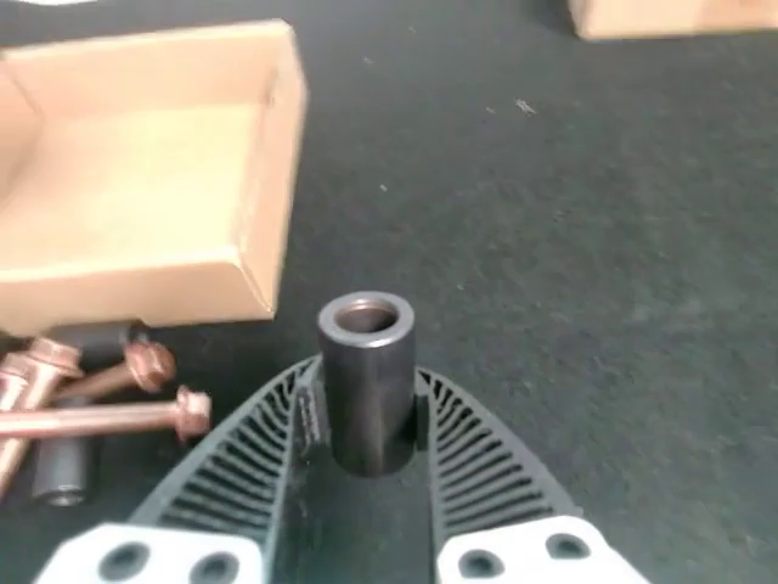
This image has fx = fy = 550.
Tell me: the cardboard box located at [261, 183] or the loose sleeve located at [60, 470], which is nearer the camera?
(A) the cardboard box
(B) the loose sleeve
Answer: B
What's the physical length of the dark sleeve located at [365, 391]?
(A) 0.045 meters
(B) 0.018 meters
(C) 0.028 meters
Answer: A
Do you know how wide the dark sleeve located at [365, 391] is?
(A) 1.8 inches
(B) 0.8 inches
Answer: B
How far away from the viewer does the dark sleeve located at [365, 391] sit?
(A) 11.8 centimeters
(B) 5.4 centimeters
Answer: A
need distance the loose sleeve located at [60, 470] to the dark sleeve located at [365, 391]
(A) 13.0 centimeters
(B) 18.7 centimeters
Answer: A
